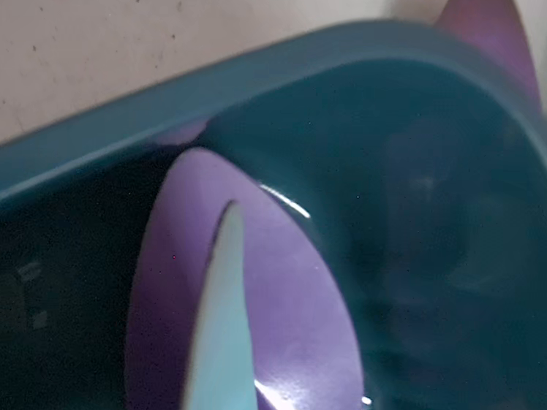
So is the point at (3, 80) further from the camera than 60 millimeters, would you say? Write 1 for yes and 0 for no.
1
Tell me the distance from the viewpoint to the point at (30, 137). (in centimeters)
5.6
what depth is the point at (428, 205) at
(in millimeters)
127
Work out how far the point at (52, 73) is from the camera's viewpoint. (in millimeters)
113
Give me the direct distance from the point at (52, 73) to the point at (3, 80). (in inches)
0.5
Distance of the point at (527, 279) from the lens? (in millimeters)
121
